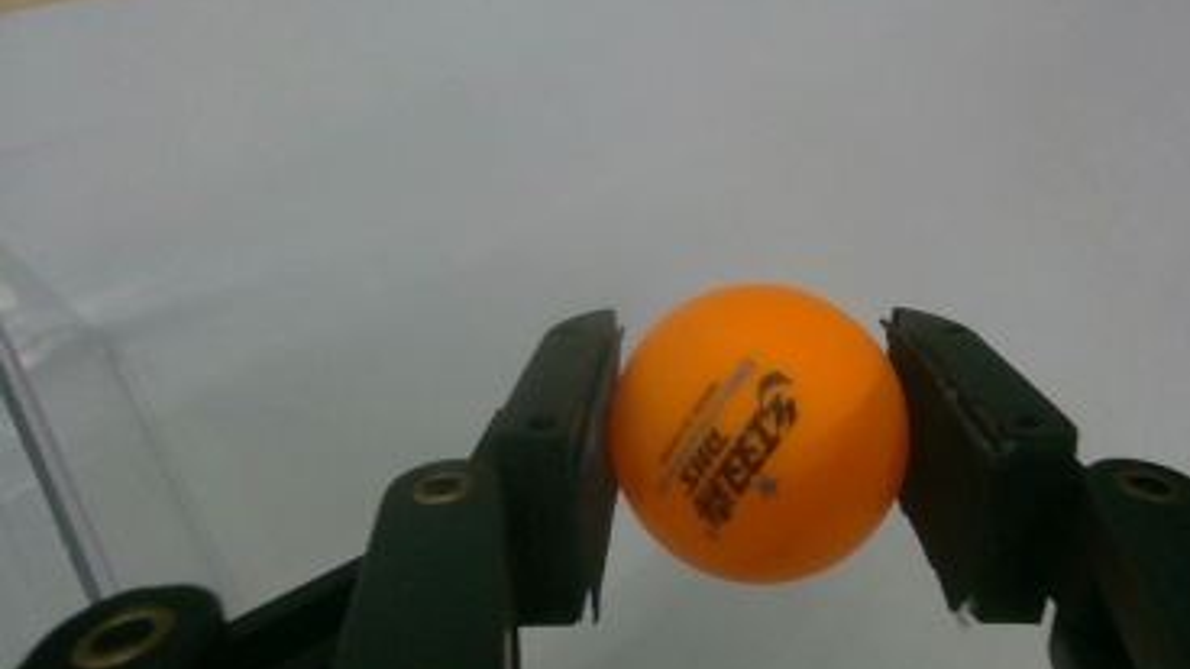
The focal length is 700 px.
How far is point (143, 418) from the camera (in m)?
0.176
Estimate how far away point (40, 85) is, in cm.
21.2
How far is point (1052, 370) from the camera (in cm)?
25.1
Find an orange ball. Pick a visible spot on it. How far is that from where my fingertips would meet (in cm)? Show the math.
Where the fingertips would meet: at (745, 370), depth ≈ 11.4 cm
Orange ball: at (758, 421), depth ≈ 8.0 cm
Forward = object depth - fingertip depth = 8.0 - 11.4 = -3.4 cm
Right of the fingertips ≈ -0.1 cm
Down from the fingertips ≈ 0.4 cm
Straight-line distance = √(forward² + right² + down²) = √((-3.4)² + (-0.1)² + 0.4²) = 3.4 cm
